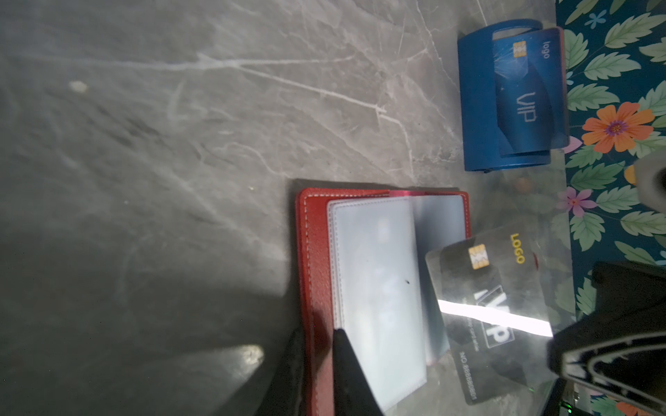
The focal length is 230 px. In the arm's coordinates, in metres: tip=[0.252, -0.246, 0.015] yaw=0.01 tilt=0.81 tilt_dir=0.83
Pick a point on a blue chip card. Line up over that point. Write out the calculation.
Blue chip card: pixel (530, 83)
Spot straight below the gripper: (319, 344)
Error right in the picture: about 0.179 m
Error up in the picture: about 0.150 m
Picture right, in the arm's axes = (cos(yaw), sin(yaw)) = (cos(0.01), sin(0.01)) = (1.000, 0.010)
Picture up, in the arm's axes = (-sin(yaw), cos(yaw)) = (-0.010, 1.000)
Move = error right * picture right + error up * picture up = 0.179 * (1.000, 0.010) + 0.150 * (-0.010, 1.000) = (0.177, 0.152) m
Target = tip + move = (0.252, -0.246) + (0.177, 0.152) = (0.429, -0.094) m
Length of the move = sqrt(0.177^2 + 0.152^2) = 0.233 m
Already lined up (within 0.02 m)? 0.233 >= 0.02, so no
